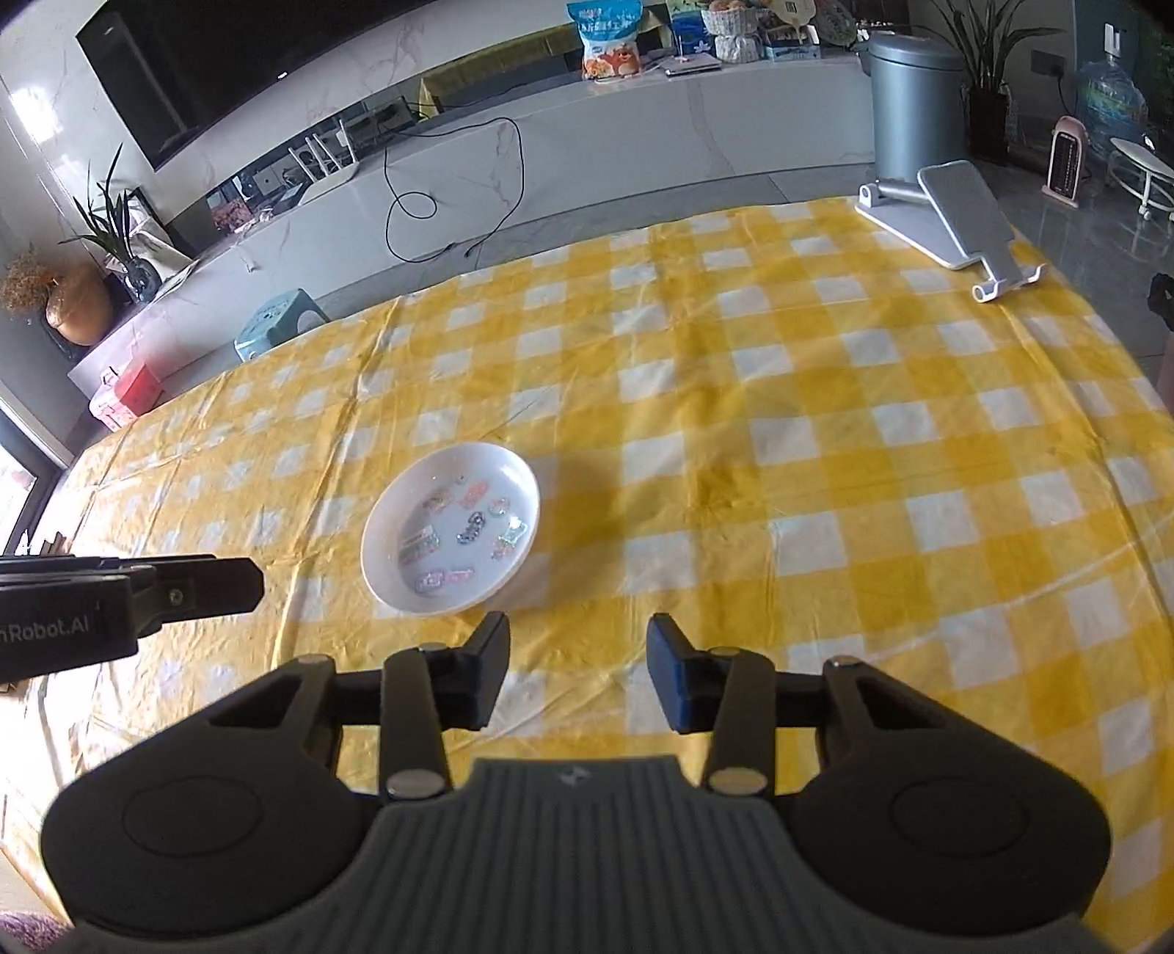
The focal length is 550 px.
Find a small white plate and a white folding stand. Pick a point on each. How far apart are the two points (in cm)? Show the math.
Small white plate: at (450, 531), depth ≈ 26.9 cm
White folding stand: at (947, 216), depth ≈ 25.4 cm
Difference in the image plane ≈ 35.1 cm
Depth difference = 26.9 - 25.4 = 1.5 cm
Distance = sqrt(difference in the image plane^2 + depth difference^2) = sqrt(35.1^2 + 1.5^2) = 35.1 cm
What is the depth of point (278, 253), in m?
1.35
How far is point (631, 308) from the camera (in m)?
0.34
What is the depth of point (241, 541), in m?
0.32
